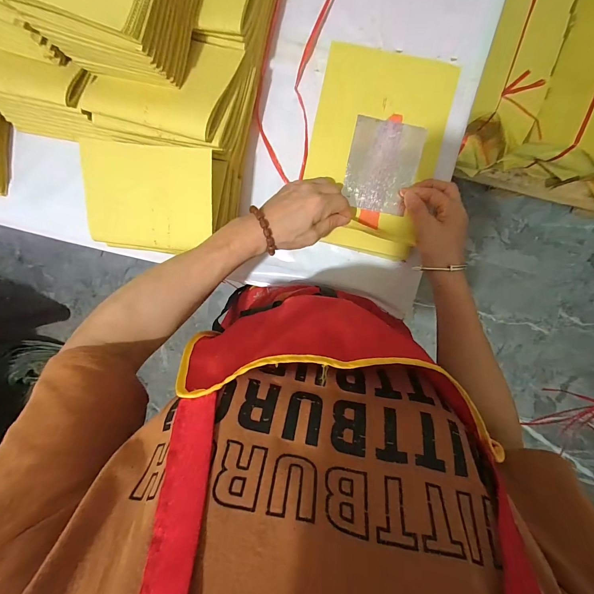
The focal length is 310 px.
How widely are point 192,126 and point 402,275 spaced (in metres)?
0.319

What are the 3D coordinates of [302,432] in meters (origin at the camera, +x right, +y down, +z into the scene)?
(0.004, 0.078, 0.177)

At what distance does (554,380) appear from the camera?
134.3 centimetres

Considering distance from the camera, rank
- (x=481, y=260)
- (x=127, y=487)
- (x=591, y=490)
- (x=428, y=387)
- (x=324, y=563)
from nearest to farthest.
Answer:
1. (x=324, y=563)
2. (x=127, y=487)
3. (x=428, y=387)
4. (x=481, y=260)
5. (x=591, y=490)

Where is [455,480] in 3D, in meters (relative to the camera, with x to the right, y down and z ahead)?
(0.087, 0.101, 0.167)

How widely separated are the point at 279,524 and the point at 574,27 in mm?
1211

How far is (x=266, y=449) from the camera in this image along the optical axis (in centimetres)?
16.7

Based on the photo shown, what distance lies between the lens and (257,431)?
0.572 feet

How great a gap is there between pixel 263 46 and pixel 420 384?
1.434 ft

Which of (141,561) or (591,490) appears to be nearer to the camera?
(141,561)

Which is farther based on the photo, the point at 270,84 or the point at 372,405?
the point at 270,84

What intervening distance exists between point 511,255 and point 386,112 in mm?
1222

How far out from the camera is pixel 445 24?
39.5 cm

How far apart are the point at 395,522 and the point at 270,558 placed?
0.205ft

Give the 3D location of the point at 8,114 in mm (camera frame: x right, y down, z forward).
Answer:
(-386, -245, 425)

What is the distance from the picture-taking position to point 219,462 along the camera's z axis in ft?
0.523

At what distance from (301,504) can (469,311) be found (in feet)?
0.917

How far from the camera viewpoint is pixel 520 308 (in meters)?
1.301

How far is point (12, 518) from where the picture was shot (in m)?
0.159

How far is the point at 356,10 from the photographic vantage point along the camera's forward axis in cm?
39.4

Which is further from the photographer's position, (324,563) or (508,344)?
(508,344)

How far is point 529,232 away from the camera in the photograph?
1.245 metres

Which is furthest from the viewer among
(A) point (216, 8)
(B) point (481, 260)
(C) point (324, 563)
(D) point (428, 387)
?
(B) point (481, 260)
